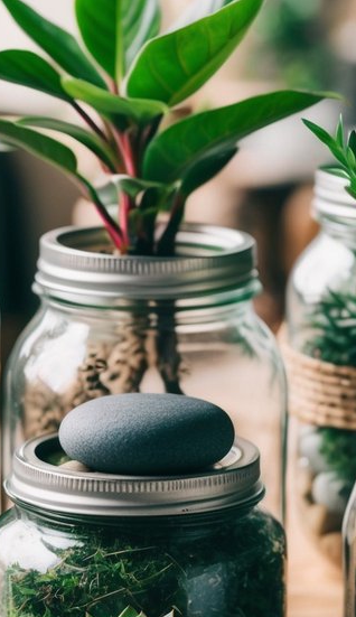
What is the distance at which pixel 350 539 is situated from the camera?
0.78m

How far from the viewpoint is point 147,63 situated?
0.79 meters

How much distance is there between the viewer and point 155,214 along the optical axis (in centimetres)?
83

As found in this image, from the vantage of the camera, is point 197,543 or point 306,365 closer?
point 197,543

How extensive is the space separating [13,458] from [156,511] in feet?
0.24

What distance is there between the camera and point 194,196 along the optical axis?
6.98 ft

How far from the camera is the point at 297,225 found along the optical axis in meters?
2.16

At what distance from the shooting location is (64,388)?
0.82 meters

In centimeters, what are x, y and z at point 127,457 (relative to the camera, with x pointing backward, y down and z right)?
(-69, 6, -2)

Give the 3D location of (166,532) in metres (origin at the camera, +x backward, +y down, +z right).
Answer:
(-0.70, 0.09, 0.00)

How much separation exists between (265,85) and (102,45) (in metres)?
1.63

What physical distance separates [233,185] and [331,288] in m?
1.19

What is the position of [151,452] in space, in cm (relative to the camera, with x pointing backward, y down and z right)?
(-69, 6, -1)

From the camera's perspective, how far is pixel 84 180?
818 millimetres

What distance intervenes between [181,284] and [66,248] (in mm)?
62

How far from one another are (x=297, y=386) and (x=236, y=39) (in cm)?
22

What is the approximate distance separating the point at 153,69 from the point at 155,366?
0.46 ft

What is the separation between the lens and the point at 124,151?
2.71 feet

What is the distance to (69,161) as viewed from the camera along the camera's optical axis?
33.4 inches
